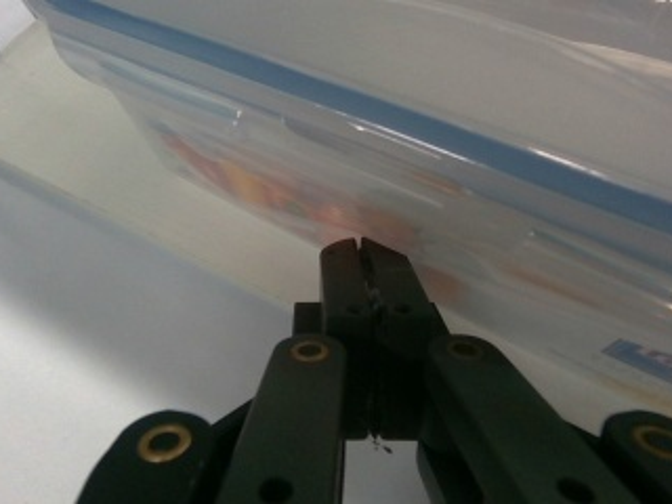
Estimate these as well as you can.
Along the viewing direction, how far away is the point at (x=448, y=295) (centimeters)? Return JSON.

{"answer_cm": 12.1}

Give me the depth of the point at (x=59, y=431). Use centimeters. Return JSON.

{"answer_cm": 13.4}

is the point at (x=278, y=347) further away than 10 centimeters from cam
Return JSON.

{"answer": false}

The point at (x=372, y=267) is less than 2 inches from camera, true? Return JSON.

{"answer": false}

